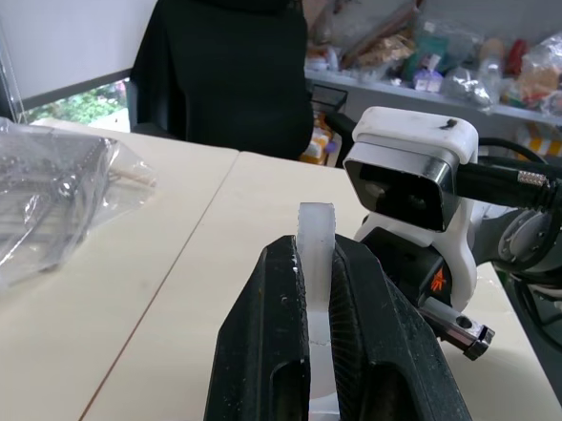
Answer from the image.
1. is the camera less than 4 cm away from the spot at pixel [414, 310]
No.
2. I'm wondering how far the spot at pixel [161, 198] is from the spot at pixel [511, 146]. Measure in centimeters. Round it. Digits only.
40
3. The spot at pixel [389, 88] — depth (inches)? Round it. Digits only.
57
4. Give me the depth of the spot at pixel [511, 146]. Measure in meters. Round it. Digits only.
0.23
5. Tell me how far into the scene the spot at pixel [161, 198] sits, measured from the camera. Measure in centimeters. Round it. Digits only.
50
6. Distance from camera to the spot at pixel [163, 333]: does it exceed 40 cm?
No.
